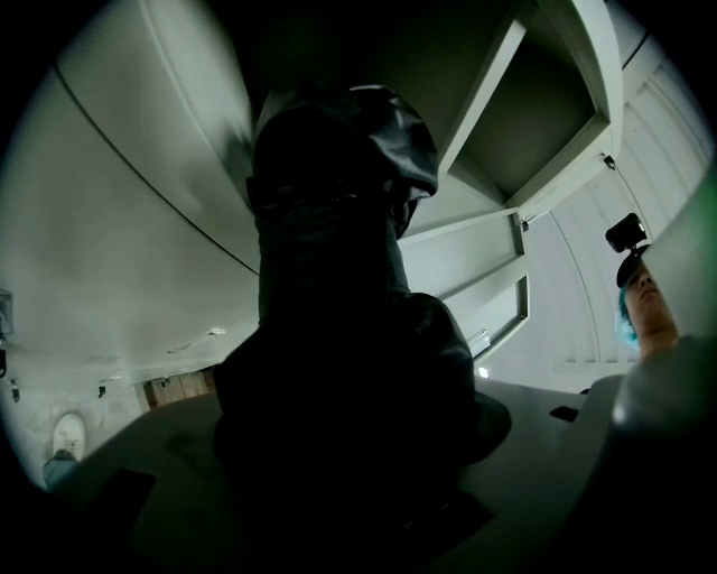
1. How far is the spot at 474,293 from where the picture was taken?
around 24 centimeters
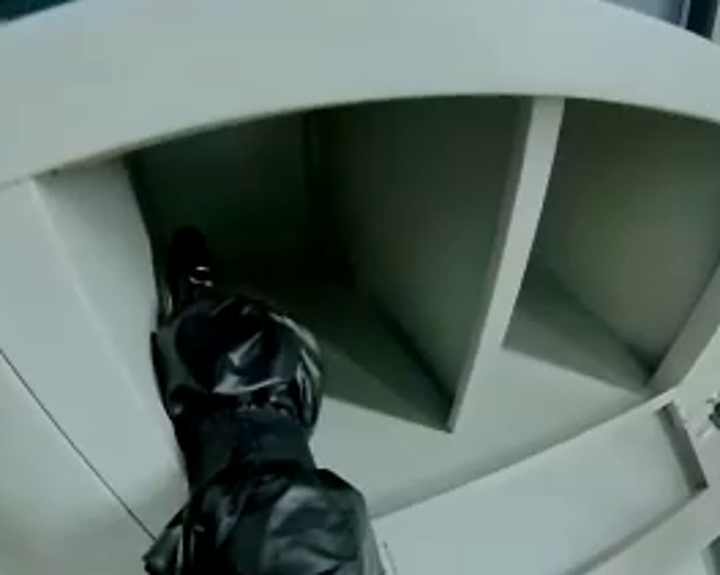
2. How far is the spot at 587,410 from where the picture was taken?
around 35 centimeters
